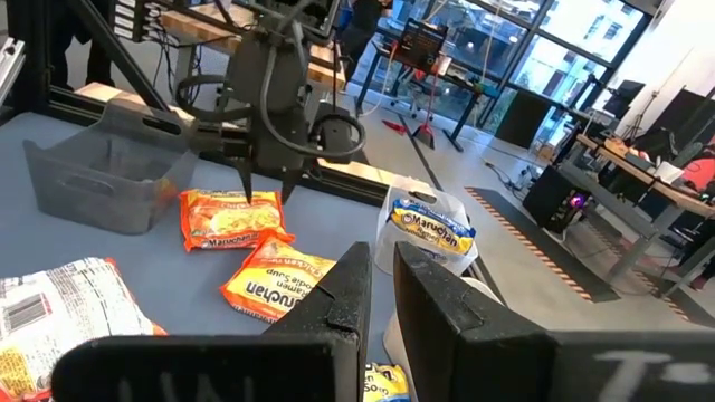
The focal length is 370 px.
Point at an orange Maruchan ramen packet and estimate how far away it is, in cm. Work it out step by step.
Pixel: (225, 222)
Opposite edges: (181, 221), (281, 215)
Apparent size = sqrt((281 - 181)^2 + (221 - 215)^2) = 100 px
Actual size: about 13.2 cm
Depth = focal length * actual size / apparent size = 370 * 13.2 / 100 = 48.8 cm
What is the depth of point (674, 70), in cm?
388.8
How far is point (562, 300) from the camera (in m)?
2.218
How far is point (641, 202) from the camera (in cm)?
273.3
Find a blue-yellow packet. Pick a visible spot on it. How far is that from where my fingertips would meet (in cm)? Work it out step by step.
Where the fingertips would meet: at (391, 262), depth: about 10.9 cm
Blue-yellow packet: at (426, 223), depth: about 50.8 cm
Ahead = object depth - fingertip depth = 50.8 - 10.9 = 39.9 cm
Right of the fingertips: about 8.7 cm
Down from the fingertips: about 1.5 cm
Straight-line distance = sqrt(ahead^2 + right^2 + down^2) = sqrt(39.9^2 + 8.7^2 + 1.5^2) = 40.9 cm
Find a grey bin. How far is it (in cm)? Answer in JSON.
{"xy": [110, 176], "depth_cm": 38.8}
